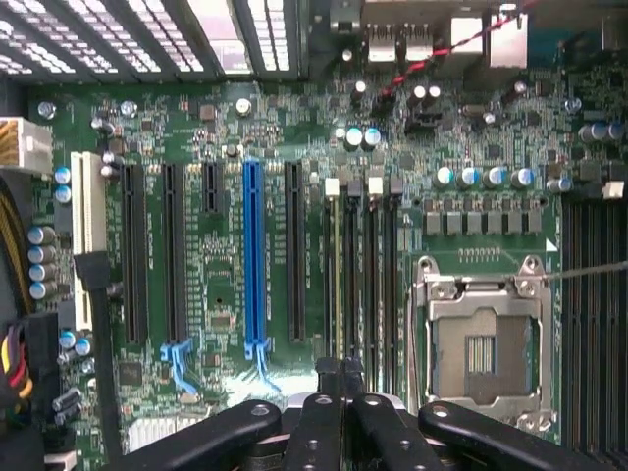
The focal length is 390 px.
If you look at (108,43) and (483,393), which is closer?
(108,43)

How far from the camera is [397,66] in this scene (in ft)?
0.628

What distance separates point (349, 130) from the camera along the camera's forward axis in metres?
0.200

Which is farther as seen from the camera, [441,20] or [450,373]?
[450,373]

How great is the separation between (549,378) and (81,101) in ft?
0.936

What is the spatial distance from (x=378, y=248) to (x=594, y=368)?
13.3 cm

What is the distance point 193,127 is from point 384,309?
0.449 ft

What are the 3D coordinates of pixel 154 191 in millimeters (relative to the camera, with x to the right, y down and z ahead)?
(-82, -25, 200)

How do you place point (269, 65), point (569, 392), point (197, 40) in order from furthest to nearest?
point (569, 392) → point (269, 65) → point (197, 40)

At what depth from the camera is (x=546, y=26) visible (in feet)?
0.600

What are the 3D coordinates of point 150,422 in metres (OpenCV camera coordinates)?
(-0.083, 0.094, 0.197)

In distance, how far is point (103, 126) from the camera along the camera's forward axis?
190mm

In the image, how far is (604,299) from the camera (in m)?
0.202

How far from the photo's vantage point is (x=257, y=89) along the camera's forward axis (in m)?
0.200

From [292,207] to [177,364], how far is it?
3.79 inches

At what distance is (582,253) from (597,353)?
0.178ft

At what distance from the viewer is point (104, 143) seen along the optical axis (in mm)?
198

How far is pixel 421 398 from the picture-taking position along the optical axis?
20.2 centimetres

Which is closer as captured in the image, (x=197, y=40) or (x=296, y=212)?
(x=197, y=40)

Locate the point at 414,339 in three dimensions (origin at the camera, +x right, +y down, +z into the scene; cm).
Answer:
(5.3, 5.1, 20.1)

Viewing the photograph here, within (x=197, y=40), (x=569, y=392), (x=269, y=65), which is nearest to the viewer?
(x=197, y=40)

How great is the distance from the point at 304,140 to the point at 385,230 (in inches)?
2.45

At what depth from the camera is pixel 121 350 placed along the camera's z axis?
0.202 m
